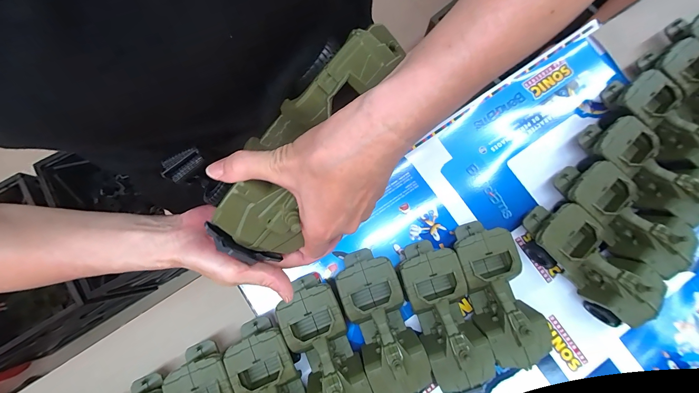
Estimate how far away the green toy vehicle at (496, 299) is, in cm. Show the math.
Endpoints: (469, 222), (529, 369)
Actual size ≈ 21.9 cm
Apparent size = √((529 - 469)² + (369 - 222)²) = 159 px
Focal length ≈ 310 px
Distance from the camera = focal length · actual size / apparent size = 310 · 21.9 / 159 = 42.7 cm
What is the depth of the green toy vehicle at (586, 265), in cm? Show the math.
Endpoints: (531, 210), (655, 317)
Actual size ≈ 23.2 cm
Apparent size = √((655 - 531)² + (317 - 210)²) = 164 px
Distance from the camera = focal length · actual size / apparent size = 310 · 23.2 / 164 = 43.9 cm
